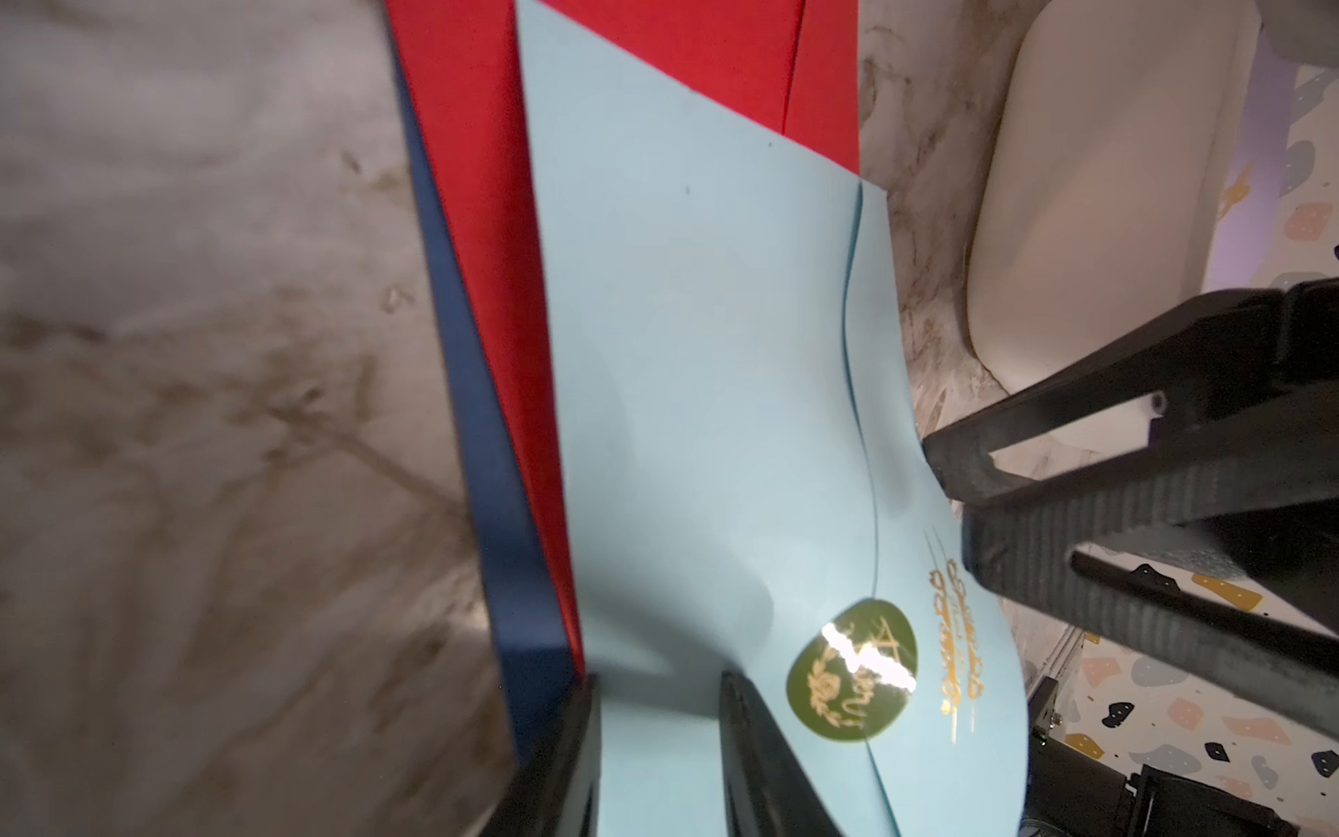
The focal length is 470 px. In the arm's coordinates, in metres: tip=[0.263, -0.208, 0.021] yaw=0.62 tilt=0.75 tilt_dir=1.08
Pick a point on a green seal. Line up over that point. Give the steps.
Green seal: at (853, 672)
Going straight down, the gripper lands at: (662, 698)
Gap right in the image ≈ 0.028 m
Gap up in the image ≈ 0.007 m
Image right, in the arm's axes = (cos(yaw), sin(yaw)) = (cos(0.62), sin(0.62)) = (0.814, 0.581)
Image up, in the arm's axes = (-sin(yaw), cos(yaw)) = (-0.581, 0.814)
Move = gap right × image right + gap up × image up = 0.028 × (0.814, 0.581) + 0.007 × (-0.581, 0.814) = (0.019, 0.022) m
Target = tip + move = (0.263, -0.208) + (0.019, 0.022) = (0.282, -0.186) m
Length of the move = √(0.019² + 0.022²) = 0.029 m
Lined up before the move (within 0.02 m)? 0.029 ≥ 0.02, so no
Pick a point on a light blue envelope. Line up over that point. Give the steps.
Light blue envelope: at (704, 248)
Going straight down, the gripper lands at: (662, 698)
Gap right in the image ≈ 0.010 m
Gap up in the image ≈ 0.083 m
Image right, in the arm's axes = (cos(yaw), sin(yaw)) = (cos(0.62), sin(0.62)) = (0.814, 0.581)
Image up, in the arm's axes = (-sin(yaw), cos(yaw)) = (-0.581, 0.814)
Move = gap right × image right + gap up × image up = 0.010 × (0.814, 0.581) + 0.083 × (-0.581, 0.814) = (-0.040, 0.073) m
Target = tip + move = (0.263, -0.208) + (-0.040, 0.073) = (0.223, -0.135) m
Length of the move = √((-0.040)² + 0.073²) = 0.083 m
Lined up before the move (within 0.02 m)? 0.083 ≥ 0.02, so no
